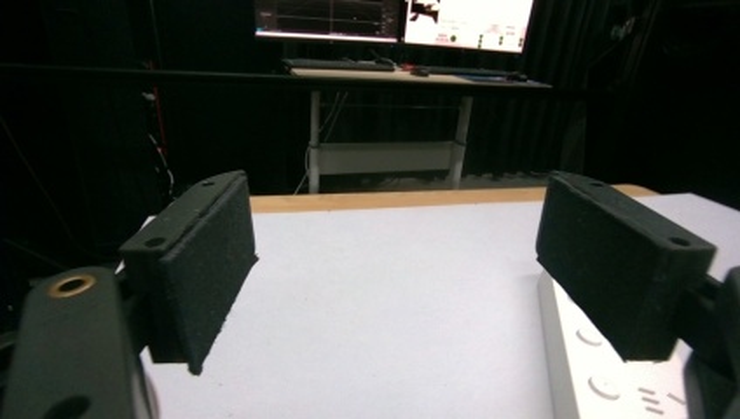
| depth reading for the point at (451, 137) | 237 cm |
| depth to the point at (475, 154) | 265 cm |
| closer: the point at (145, 267) or the point at (266, 302) | the point at (145, 267) |
